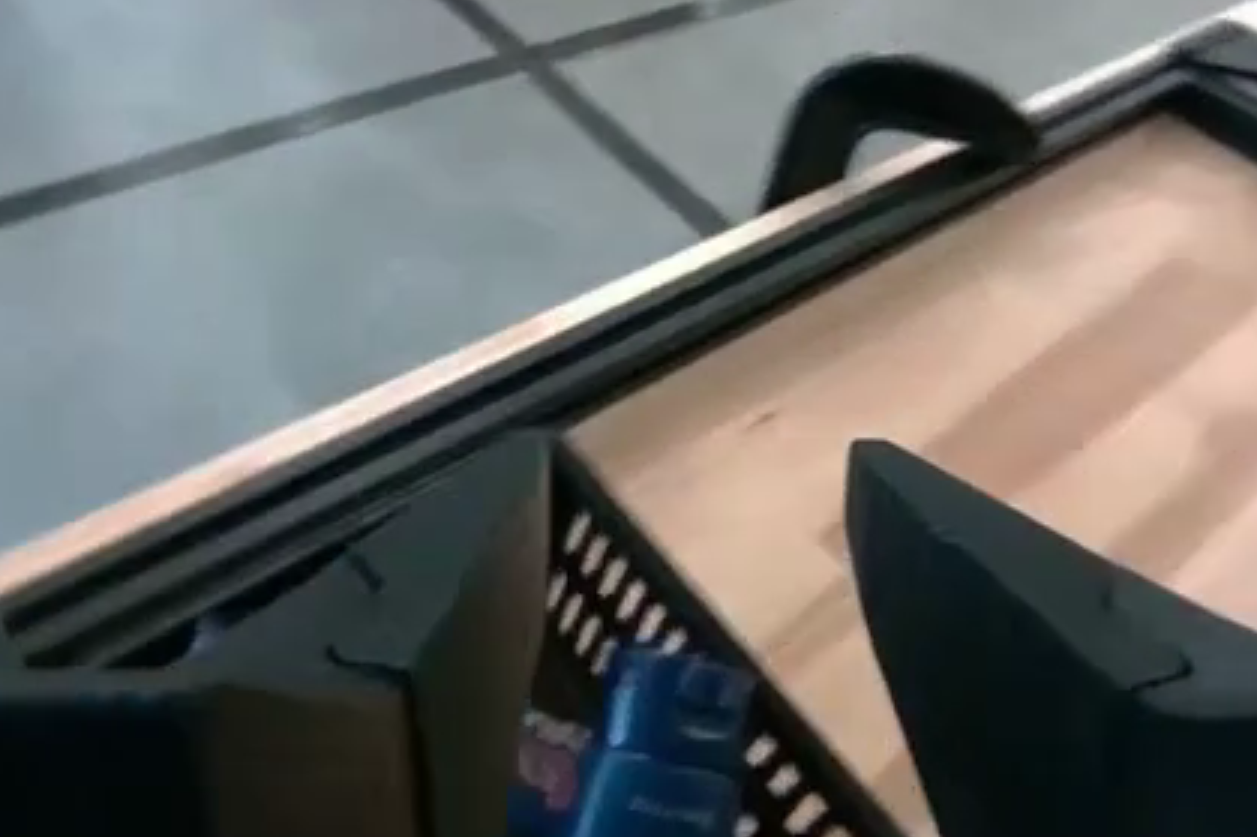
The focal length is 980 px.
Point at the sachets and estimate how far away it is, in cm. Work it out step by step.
Position in the image: (649, 754)
Edge pixels: (593, 749), (741, 771)
Span in pixels = √((741 - 593)² + (771 - 749)²) = 150 px
True span ≈ 2.6 cm
Distance from the camera = focal length × true span / span in pixels = 980 × 2.6 / 150 = 17.0 cm
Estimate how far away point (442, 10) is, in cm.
211.7
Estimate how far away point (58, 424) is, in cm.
124.2
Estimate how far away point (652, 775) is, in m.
0.166
